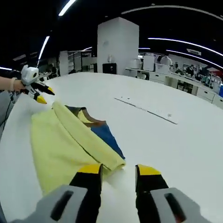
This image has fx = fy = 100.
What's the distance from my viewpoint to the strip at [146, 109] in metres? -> Looks like 0.35 m.
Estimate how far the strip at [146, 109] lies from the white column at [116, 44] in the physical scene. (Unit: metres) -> The distance is about 2.61 m.
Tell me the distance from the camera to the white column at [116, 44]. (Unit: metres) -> Its depth is about 2.22 m.
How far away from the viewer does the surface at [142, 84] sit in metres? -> Roughly 0.74 m from the viewpoint.
